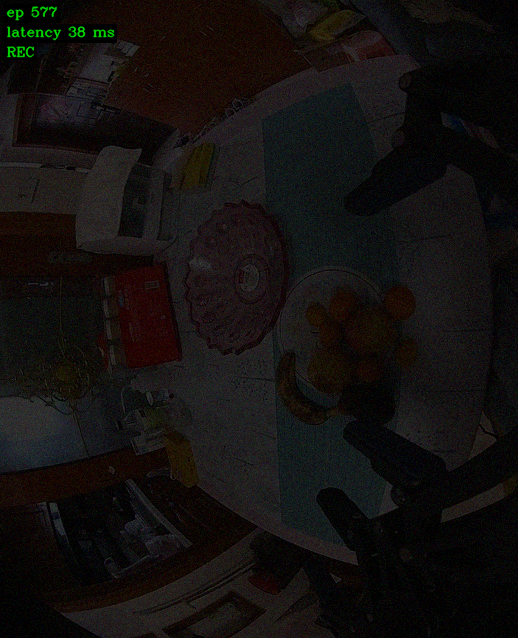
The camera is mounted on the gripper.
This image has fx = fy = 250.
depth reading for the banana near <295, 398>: 0.394 metres
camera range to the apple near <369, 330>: 0.279 metres
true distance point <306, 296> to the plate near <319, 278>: 0.038 metres
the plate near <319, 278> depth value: 0.384 metres
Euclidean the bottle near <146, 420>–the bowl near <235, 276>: 0.524 metres
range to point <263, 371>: 0.464 metres
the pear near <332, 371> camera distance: 0.317 metres
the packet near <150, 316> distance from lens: 0.595 metres
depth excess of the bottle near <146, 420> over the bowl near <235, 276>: 0.129 metres
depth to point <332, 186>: 0.356 metres
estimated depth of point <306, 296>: 0.402 metres
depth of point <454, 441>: 0.251 metres
